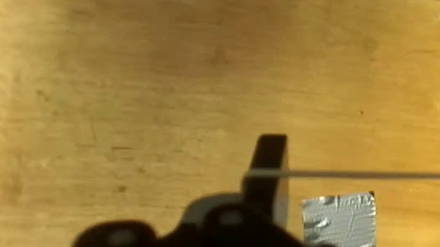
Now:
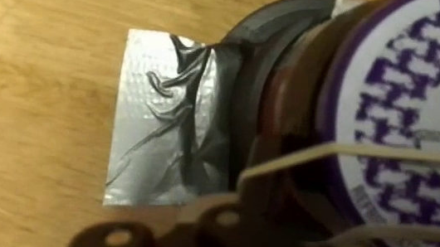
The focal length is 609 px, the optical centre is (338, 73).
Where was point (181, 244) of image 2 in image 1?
on the gripper
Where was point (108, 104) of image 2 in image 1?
out of view
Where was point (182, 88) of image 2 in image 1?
out of view
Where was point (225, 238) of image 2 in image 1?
on the gripper
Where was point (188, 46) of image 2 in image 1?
out of view
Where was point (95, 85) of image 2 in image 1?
out of view
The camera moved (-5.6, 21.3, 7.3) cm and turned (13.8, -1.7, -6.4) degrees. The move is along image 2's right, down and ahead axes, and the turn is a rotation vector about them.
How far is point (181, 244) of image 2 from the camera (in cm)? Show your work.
Match in image 1: it moves with the camera, so can't triangulate
Estimated depth ≈ 11.3 cm
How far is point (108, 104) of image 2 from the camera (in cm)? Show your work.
Match in image 1: out of view, so can't triangulate
Estimated depth ≈ 24.0 cm
